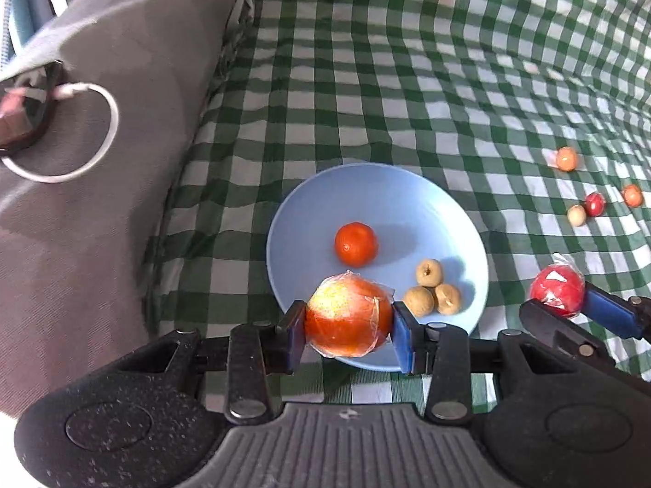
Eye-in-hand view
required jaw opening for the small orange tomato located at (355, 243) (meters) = 0.037
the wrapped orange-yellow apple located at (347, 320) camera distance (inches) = 4.9
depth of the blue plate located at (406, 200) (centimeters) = 33.9
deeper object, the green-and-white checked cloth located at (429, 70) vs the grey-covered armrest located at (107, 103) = green-and-white checked cloth
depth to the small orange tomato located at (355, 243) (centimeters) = 28.5
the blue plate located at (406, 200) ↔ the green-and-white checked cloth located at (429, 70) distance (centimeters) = 26.9
